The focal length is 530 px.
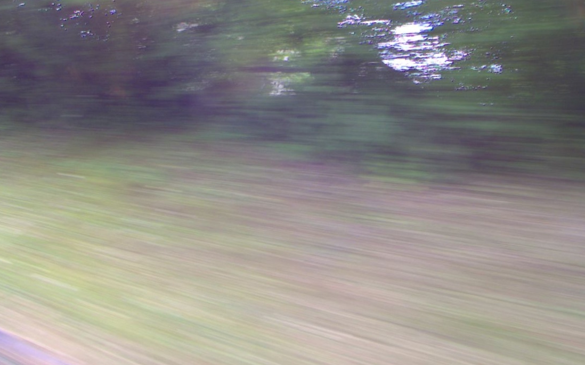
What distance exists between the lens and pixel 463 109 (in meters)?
4.94

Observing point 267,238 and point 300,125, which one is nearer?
point 267,238

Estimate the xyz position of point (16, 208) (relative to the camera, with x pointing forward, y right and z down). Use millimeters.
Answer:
(6262, -3370, 304)

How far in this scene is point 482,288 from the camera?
13.0 ft

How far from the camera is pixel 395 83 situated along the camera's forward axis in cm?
632

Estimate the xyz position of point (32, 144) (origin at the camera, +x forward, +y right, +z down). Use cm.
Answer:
(881, -446, -62)

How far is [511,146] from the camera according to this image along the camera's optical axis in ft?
16.8

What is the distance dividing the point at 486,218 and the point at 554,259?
0.76 meters

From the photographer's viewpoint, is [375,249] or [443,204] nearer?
[375,249]

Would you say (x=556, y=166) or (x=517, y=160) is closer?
(x=556, y=166)

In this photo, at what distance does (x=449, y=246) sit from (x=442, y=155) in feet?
3.91

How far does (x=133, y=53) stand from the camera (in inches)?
375

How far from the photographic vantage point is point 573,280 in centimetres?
395

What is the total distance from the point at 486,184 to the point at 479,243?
1.07 meters

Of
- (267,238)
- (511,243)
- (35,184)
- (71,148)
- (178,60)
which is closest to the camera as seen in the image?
(511,243)

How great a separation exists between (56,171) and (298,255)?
4434mm

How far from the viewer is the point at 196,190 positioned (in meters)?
6.17

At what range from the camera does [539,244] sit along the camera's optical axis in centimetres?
437

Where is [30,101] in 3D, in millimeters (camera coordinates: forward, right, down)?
(10993, -5618, -1657)

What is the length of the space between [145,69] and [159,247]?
176 inches

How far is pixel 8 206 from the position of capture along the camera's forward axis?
6.33 metres

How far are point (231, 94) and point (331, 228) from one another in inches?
192

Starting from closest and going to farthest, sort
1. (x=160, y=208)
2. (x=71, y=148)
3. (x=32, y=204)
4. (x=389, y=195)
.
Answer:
(x=389, y=195), (x=160, y=208), (x=32, y=204), (x=71, y=148)
